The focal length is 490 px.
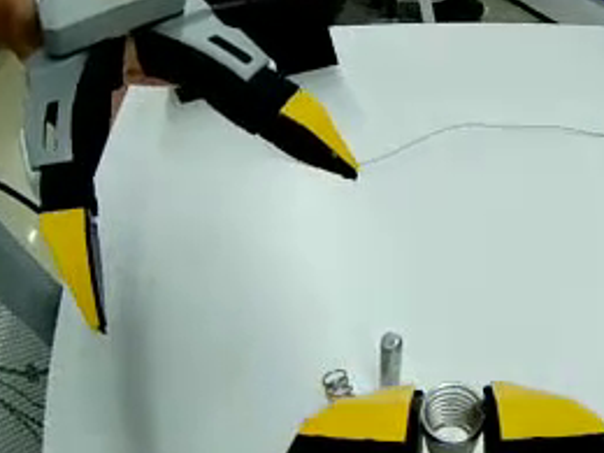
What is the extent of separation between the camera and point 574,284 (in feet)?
1.07

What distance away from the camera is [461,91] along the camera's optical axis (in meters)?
0.58

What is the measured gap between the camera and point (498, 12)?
10.964 ft

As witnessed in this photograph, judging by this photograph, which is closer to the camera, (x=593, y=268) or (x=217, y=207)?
(x=593, y=268)

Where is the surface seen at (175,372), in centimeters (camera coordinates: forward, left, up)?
(30.4, 8.7, -9.4)

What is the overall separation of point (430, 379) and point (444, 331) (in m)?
0.04

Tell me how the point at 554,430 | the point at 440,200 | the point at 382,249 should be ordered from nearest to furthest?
the point at 554,430
the point at 382,249
the point at 440,200

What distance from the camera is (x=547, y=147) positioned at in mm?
471

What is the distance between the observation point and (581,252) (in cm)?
35.0

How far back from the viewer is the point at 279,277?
36.3 centimetres

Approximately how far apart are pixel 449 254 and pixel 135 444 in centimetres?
26.6

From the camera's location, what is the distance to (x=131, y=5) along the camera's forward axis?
0.677ft

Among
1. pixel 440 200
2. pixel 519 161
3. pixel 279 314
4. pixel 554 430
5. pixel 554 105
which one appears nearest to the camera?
pixel 554 430

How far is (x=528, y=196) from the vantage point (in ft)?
1.35

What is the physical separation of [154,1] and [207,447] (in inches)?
9.26

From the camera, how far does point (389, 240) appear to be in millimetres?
384

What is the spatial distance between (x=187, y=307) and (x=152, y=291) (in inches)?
1.31

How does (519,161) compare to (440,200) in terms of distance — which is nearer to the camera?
(440,200)

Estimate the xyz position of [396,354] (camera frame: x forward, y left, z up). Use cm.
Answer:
(24.4, -4.5, -6.6)

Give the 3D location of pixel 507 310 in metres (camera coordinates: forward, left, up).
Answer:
(0.320, -0.140, -0.062)

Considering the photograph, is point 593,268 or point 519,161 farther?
point 519,161

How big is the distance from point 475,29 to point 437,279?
0.61m
